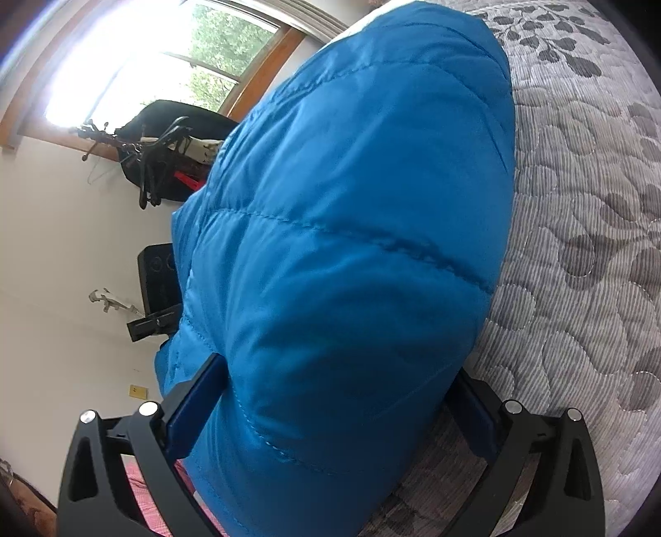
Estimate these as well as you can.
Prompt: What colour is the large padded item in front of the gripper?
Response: Bright blue

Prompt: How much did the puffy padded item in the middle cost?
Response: The photo doesn't show what it cost, so I can't tell.

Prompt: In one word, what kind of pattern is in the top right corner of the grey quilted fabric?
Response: Leaves

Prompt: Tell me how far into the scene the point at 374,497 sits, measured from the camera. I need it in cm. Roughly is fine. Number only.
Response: 8

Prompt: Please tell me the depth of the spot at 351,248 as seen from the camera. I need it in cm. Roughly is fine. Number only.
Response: 6

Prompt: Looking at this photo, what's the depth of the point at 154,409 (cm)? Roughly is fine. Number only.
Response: 6

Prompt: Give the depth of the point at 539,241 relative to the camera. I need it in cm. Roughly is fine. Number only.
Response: 8

